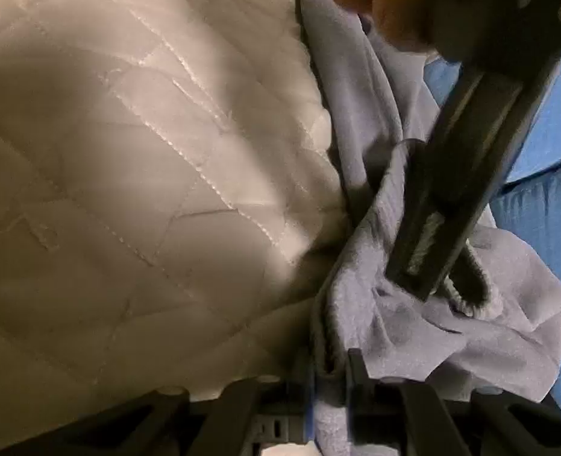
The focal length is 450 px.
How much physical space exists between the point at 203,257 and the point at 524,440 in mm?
117

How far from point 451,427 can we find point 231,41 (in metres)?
0.210

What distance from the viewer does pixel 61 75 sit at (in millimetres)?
132

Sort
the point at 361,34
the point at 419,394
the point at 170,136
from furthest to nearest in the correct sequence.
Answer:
the point at 361,34 → the point at 170,136 → the point at 419,394

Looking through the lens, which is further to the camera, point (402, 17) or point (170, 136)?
point (170, 136)

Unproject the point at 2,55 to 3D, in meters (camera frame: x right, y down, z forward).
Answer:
(-0.091, -0.056, 0.117)

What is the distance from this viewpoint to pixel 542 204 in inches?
18.33

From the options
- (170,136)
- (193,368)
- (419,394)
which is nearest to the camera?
(419,394)

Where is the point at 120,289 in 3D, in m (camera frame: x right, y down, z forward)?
(-0.046, 0.017, 0.123)

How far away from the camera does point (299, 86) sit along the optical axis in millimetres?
261

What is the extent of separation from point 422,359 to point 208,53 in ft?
0.594

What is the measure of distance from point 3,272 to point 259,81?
0.167m

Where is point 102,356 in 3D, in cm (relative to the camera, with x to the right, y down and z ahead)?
(-4.9, 3.4, 11.0)

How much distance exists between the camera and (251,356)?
0.497ft

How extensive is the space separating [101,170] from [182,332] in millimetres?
56

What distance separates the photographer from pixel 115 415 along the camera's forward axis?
77 mm

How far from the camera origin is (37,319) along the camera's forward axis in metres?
0.101

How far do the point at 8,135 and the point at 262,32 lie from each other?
18.0cm

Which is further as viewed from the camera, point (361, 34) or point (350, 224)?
point (361, 34)

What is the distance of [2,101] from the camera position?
0.369 feet

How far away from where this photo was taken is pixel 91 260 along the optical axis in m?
0.119

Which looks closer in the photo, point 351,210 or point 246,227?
point 246,227

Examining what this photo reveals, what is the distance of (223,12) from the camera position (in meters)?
0.227
